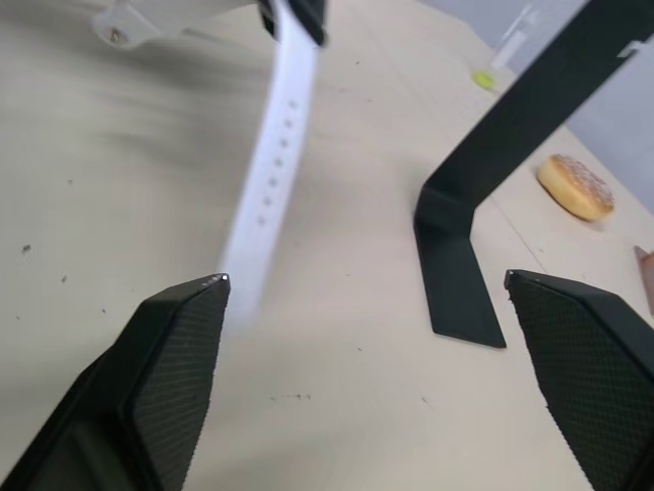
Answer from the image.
[request] Identify the one closer to the camera: the spot at x=182, y=327 or the spot at x=565, y=194. Use a full sentence.
[reply] Comparing how far the spot at x=182, y=327 and the spot at x=565, y=194 are from the camera, the nearer is the spot at x=182, y=327.
[request] What depth does the camera see the spot at x=528, y=187 at (centimetres)? Use a full sentence.
[reply] Seen from the camera, the spot at x=528, y=187 lies at a depth of 44.2 cm.
[request] Depth to the spot at x=556, y=207, please. In centimetres, please. Use a full sentence.
[reply] Measured from the camera, the spot at x=556, y=207 is 44.4 cm away.
[request] i need the depth for the spot at x=159, y=471
In centimetres, please. Use a full sentence.
[reply] From where the picture was taken, the spot at x=159, y=471 is about 6.2 cm away.
[request] How much further from the camera does the spot at x=515, y=250 appear to be than the spot at x=143, y=272 (centimetres)? Use a full sentence.
[reply] The additional distance from the camera to the spot at x=515, y=250, beyond the spot at x=143, y=272, is 16.3 cm.
[request] Any idea how far the spot at x=515, y=250 is from the spot at x=143, y=272 (centimetres)? Use a full sentence.
[reply] As the crow flies, the spot at x=515, y=250 to the spot at x=143, y=272 is 28.9 cm.
